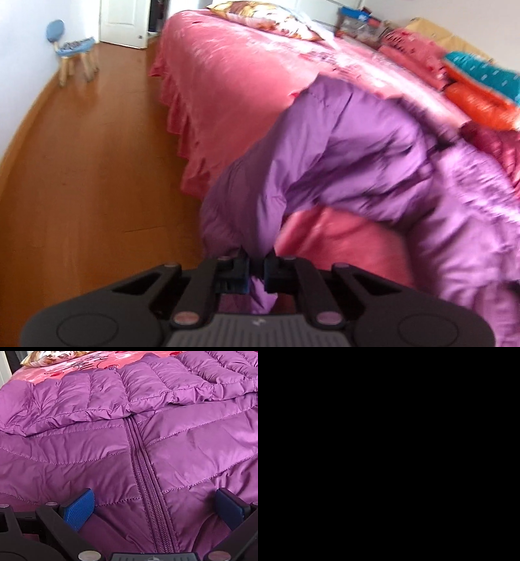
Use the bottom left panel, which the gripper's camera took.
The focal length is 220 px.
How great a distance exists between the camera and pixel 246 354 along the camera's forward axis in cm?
31.2

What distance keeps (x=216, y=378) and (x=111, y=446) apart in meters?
0.155

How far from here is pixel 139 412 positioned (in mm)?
245

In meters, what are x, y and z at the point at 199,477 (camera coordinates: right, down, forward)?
(0.055, 0.018, 0.168)

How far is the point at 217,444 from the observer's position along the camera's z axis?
18.6 cm

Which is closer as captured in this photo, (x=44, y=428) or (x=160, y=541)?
(x=160, y=541)

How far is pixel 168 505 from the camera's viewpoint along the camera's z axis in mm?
155

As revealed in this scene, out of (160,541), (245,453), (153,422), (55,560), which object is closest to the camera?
(55,560)

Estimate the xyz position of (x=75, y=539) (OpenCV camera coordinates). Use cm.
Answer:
(-1.9, 2.9, 7.1)

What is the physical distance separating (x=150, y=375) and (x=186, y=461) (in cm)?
16.1

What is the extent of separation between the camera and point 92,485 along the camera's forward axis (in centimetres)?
18.2

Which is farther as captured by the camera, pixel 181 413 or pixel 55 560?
pixel 181 413

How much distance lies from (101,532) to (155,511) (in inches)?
1.61

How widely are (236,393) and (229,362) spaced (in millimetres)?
91

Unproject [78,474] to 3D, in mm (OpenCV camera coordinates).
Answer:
(-46, 17, 197)

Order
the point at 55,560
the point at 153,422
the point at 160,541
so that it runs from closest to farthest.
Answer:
the point at 55,560 → the point at 160,541 → the point at 153,422

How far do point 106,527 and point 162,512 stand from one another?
4.1 cm

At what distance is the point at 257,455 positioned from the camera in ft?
0.580

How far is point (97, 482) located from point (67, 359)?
0.883 m

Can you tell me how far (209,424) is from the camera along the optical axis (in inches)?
8.31

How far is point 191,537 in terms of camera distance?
13.6cm

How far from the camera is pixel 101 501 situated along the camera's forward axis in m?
0.169
